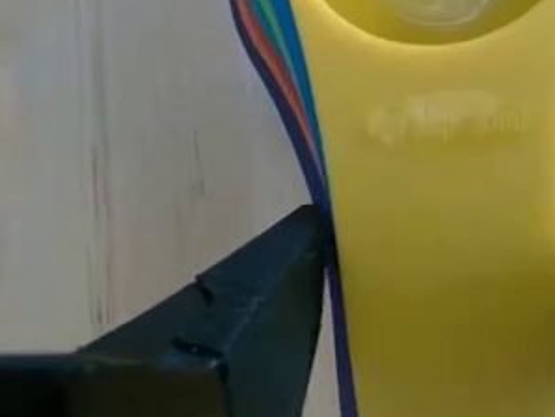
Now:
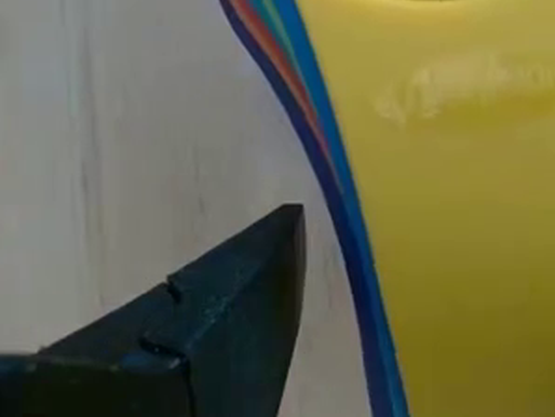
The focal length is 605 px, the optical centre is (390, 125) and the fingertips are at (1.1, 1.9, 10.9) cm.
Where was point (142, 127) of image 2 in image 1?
[147, 115]
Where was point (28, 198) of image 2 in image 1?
[42, 176]
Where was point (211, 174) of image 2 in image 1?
[209, 160]
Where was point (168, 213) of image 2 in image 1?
[169, 193]
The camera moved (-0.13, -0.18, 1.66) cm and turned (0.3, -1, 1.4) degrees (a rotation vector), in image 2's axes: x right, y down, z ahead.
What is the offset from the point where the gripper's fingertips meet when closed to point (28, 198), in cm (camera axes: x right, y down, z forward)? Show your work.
Same point in image 1: (42, 176)
Lens distortion: small
Corrected for the turn = (42, 176) rotated by (-0.3, 1, -1.4) degrees = (57, 187)
Shift in x = 57 - 28 = 29 px
Pixels from centre = 57 - 390 = -333 px
Depth = (focal length × move right - pixels from centre × move ahead) / shift = (605 × (-0.13) - (-333) × 1.66) / 29 = (-78.65 - (-552.78)) / 29 = 474.13 / 29 = 16.3 cm
Right of the camera = (x - centre x) × depth / focal length = (28 - 390) × 16.3 / 605 = -9.8 cm
Down from the camera = (y - centre y) × depth / focal length = (198 - 125) × 16.3 / 605 = 2.0 cm
Offset = (right, down, depth) - fingertips = (-9.8, 2.0, 16.3) - (1.1, 1.9, 10.9) = (-10.9, 0.1, 5.4) cm
Between the fingers? no
